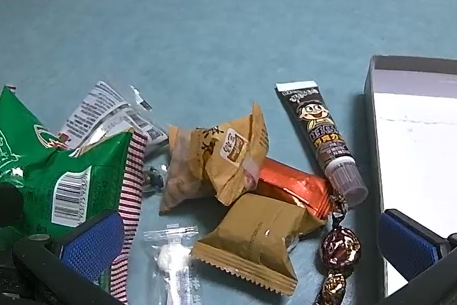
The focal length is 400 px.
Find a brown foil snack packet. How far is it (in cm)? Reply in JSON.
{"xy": [248, 246], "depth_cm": 20.5}
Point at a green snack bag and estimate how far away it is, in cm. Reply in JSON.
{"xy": [65, 186], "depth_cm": 16.7}
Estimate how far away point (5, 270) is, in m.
0.074
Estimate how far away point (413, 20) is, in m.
0.425
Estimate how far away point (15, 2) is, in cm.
54.3
